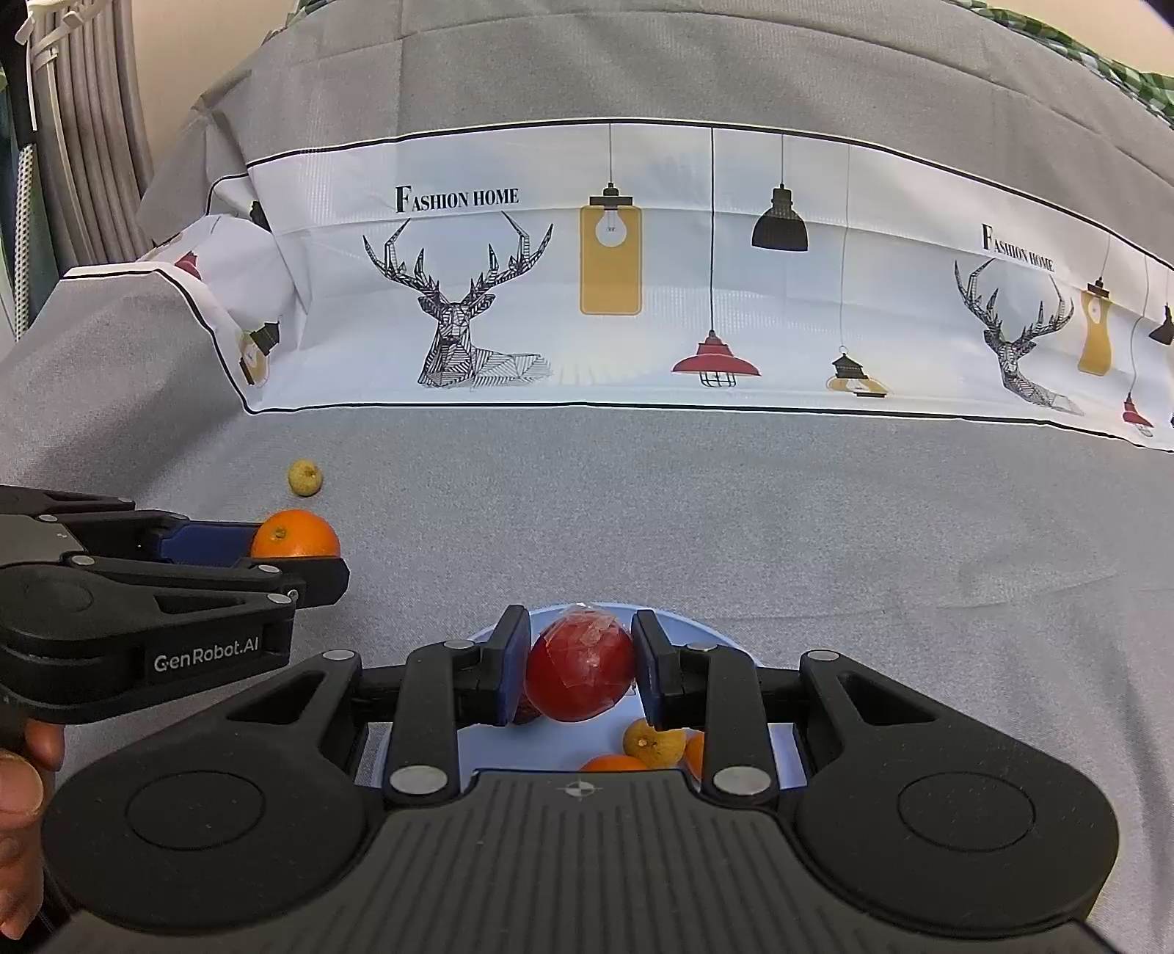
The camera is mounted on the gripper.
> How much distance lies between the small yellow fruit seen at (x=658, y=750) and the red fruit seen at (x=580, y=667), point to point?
Around 12.9 centimetres
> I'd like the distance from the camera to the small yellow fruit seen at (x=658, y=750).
Around 22.4 centimetres
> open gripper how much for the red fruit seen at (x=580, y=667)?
Around 2.9 centimetres
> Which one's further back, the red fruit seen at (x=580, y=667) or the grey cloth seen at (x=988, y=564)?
The grey cloth
